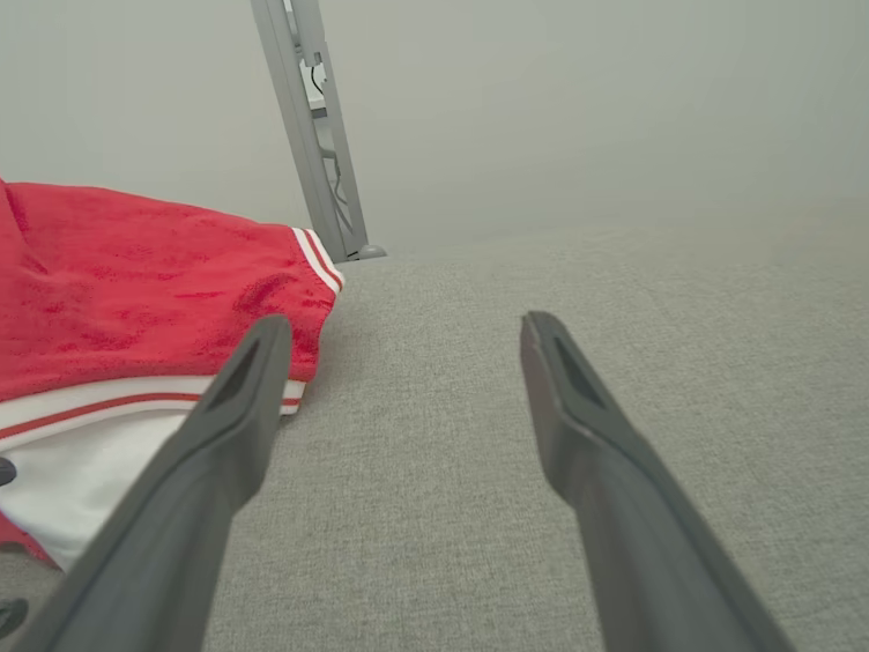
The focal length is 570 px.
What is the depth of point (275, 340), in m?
0.096
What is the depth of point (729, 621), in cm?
5.4
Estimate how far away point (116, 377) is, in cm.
23.5
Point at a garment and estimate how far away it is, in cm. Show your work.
Location: (82, 303)
Edges: (57, 562), (138, 198)
Span in the image = sqrt((138 - 57)^2 + (562 - 198)^2) = 373 px
True span ≈ 17.5 cm
Distance = focal length * true span / span in the image = 570 * 17.5 / 373 = 26.7 cm
